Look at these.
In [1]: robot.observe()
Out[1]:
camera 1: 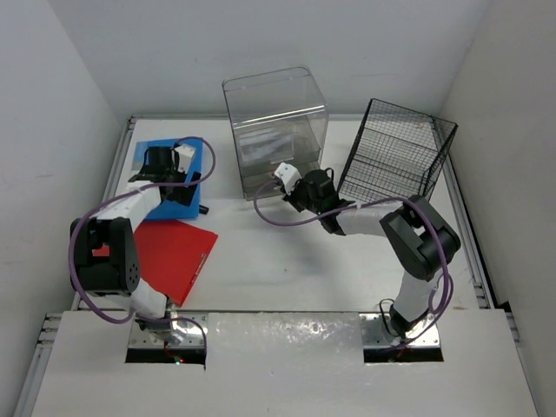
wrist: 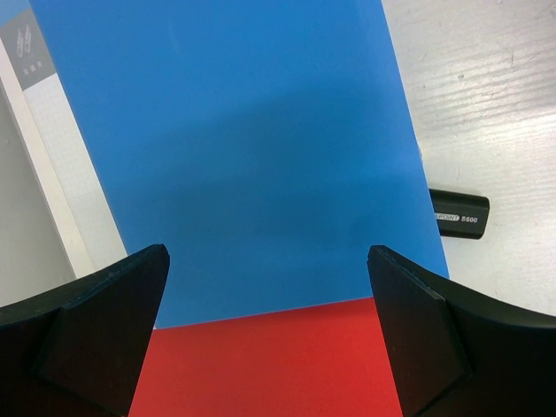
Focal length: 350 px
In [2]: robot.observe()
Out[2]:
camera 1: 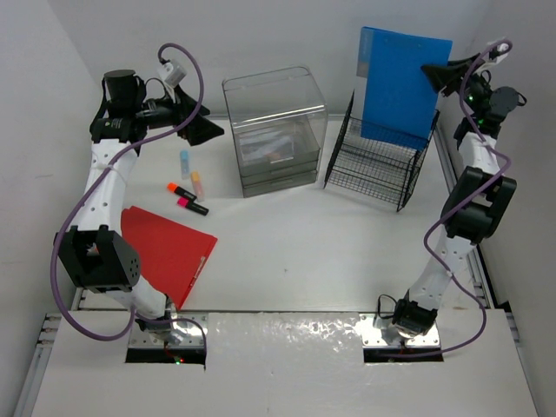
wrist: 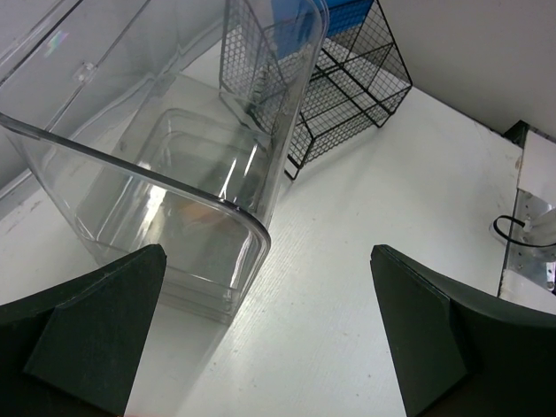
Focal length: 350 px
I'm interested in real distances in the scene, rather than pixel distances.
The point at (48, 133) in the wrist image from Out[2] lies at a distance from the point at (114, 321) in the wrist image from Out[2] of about 0.128 m.
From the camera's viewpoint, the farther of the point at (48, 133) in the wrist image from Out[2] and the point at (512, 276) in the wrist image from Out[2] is the point at (512, 276) in the wrist image from Out[2].
